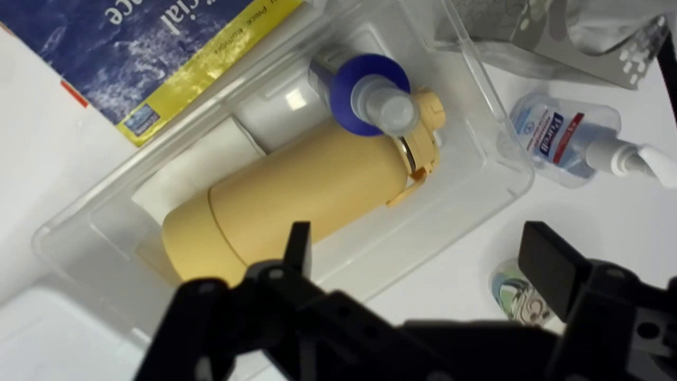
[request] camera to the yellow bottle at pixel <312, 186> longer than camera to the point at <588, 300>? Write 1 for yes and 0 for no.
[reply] 1
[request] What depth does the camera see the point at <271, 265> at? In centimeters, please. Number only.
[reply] 11.8
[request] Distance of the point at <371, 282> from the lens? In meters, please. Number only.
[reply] 0.352
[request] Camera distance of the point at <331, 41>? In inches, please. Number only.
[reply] 13.6
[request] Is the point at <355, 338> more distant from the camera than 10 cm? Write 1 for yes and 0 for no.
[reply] 0
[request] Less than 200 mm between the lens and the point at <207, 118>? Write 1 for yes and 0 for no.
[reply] 0
